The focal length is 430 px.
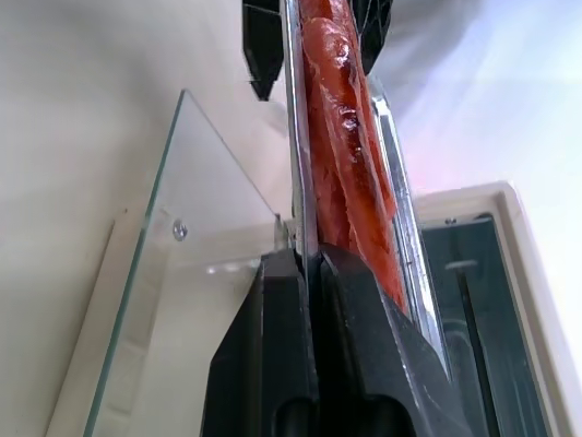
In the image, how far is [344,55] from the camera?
0.376 feet

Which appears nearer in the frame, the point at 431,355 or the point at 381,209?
the point at 431,355

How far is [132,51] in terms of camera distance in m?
0.247

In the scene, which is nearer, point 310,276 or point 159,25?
point 310,276

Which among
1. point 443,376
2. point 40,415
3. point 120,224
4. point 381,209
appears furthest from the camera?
point 120,224

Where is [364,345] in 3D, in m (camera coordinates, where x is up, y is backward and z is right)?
(-0.018, -0.061, 0.010)

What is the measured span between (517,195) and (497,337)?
83mm

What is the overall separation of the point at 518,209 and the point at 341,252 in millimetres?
200

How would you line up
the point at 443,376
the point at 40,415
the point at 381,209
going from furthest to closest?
the point at 40,415 → the point at 381,209 → the point at 443,376

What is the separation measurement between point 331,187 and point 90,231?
136mm

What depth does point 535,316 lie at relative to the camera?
0.705 feet

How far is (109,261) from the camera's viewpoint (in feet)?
0.646

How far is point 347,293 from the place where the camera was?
69mm

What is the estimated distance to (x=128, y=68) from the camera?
24.0cm

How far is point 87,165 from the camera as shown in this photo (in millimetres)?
198

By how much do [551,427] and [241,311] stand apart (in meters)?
0.189

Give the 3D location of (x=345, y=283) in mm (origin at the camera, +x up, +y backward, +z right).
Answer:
(-11, -71, 9)

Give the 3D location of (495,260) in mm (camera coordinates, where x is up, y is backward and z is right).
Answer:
(-24, -243, 114)

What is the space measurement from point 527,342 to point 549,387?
2.2 centimetres

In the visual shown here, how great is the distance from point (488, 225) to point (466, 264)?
0.027 meters

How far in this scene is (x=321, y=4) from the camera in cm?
12.4

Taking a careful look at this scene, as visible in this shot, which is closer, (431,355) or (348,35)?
(431,355)

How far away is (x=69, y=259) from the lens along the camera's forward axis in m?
0.178
